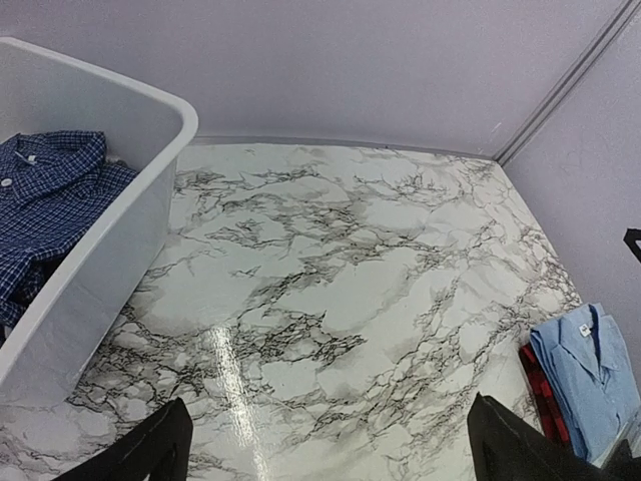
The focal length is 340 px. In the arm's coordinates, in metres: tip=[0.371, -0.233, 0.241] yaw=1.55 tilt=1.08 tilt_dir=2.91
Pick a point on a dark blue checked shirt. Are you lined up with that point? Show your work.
Dark blue checked shirt: pixel (45, 200)
Where the gripper would land if lowered vertically: (242, 441)
Error right in the image ≈ -0.214 m
Error up in the image ≈ 0.155 m
Image right, in the arm's axes = (cos(yaw), sin(yaw)) = (cos(1.55), sin(1.55)) = (0.021, 1.000)
Image up, in the arm's axes = (-sin(yaw), cos(yaw)) = (-1.000, 0.021)
Move = error right · image right + error up · image up = -0.214 · (0.021, 1.000) + 0.155 · (-1.000, 0.021) = (-0.159, -0.211) m
New position = tip + move = (0.371, -0.233) + (-0.159, -0.211) = (0.212, -0.444) m
Distance to move = √((-0.159)² + (-0.211)²) = 0.264 m
Lined up (within 0.02 m)? 0.264 ≥ 0.02, so no
